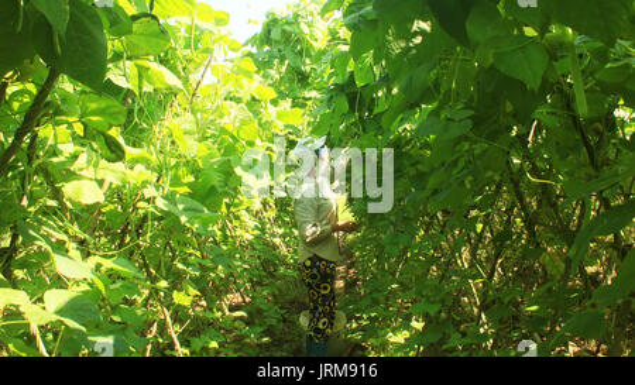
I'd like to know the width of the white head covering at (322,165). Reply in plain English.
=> 0.23m
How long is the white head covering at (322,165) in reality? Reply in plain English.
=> Around 0.42m, longest side.
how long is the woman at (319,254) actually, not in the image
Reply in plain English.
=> Roughly 1.53m at its longest.
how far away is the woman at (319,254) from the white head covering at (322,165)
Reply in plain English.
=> It's about 0.63m.
